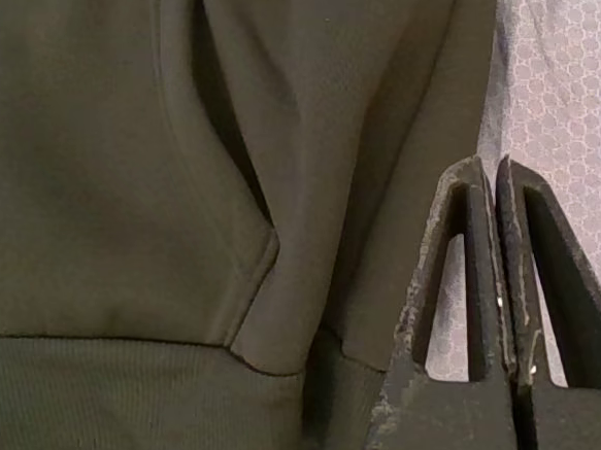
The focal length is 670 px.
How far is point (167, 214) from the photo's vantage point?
11.02 inches

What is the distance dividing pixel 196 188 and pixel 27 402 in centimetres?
11.0

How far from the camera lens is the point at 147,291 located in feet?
0.912

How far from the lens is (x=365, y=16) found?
24.3 cm

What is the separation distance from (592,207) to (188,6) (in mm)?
191

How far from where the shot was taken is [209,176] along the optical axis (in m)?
0.277

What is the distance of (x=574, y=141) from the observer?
0.255 m

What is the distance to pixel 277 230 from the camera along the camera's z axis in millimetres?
261

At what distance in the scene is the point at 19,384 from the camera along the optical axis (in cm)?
29.4

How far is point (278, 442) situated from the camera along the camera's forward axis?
0.257 meters

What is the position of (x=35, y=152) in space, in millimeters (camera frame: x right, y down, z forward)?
(-106, -30, 297)

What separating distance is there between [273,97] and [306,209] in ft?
0.192

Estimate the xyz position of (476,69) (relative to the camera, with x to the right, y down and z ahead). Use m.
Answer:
(0.068, -0.061, 0.250)

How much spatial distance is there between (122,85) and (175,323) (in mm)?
102

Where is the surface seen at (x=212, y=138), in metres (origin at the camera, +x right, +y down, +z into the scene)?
(-0.034, -0.035, 0.278)

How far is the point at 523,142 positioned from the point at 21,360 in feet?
0.719

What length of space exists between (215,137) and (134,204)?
1.65 inches

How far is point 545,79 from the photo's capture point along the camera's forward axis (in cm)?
26.1
